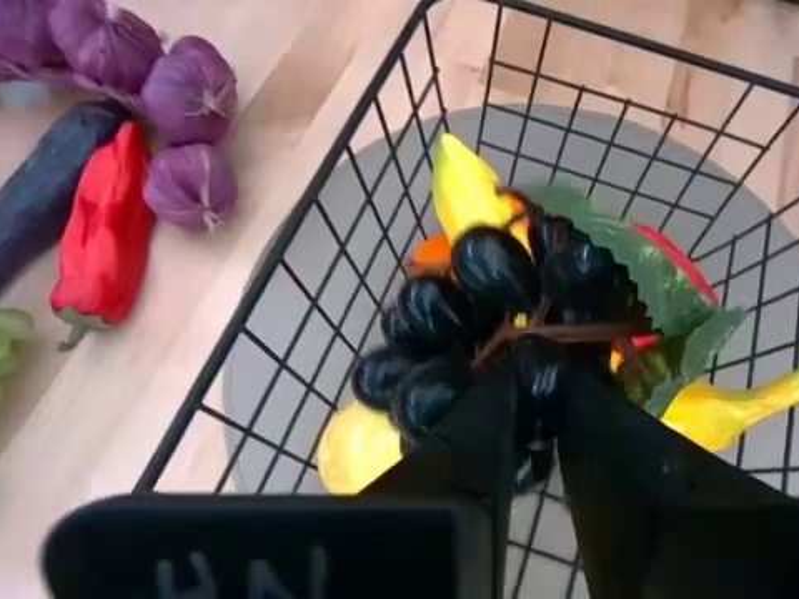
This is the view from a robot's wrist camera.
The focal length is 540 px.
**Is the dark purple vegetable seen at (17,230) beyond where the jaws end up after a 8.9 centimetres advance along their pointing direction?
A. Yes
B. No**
A

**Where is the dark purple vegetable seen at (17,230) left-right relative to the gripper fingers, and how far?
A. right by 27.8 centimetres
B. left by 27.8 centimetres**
B

